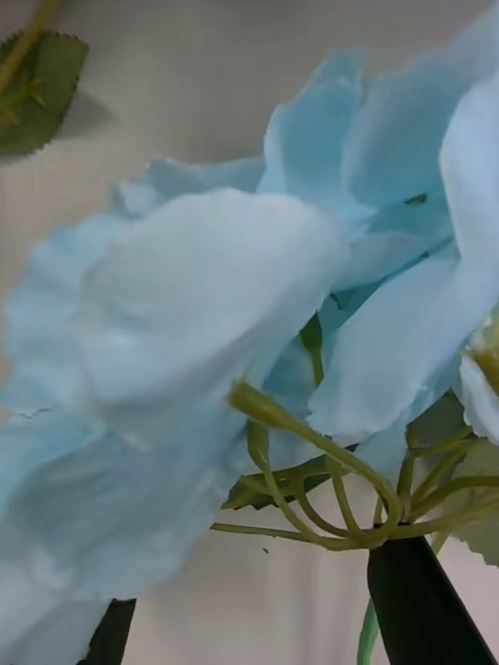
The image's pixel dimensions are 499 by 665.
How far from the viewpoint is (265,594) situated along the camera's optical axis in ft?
0.436

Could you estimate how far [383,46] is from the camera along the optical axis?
0.118 meters

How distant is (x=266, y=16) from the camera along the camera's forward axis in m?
0.121

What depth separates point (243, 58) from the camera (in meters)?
0.122

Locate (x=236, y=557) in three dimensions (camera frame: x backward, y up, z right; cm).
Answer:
(-13.3, -7.3, -0.3)

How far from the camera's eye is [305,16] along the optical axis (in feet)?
0.392

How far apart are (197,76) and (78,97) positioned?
0.039m

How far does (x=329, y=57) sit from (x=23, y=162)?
0.102 m

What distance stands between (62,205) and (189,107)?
0.168 feet

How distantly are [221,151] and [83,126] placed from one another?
46 millimetres

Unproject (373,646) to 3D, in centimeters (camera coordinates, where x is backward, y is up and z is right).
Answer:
(-12.9, -10.0, 4.1)

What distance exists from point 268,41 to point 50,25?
2.75 inches

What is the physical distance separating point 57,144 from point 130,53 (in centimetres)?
3.7

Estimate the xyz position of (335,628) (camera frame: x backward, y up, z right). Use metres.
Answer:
(-0.131, -0.095, 0.029)

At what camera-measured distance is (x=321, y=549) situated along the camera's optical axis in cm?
12.9

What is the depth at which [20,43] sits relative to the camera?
0.125m

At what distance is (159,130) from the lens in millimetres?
127

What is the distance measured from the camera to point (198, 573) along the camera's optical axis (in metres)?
0.135
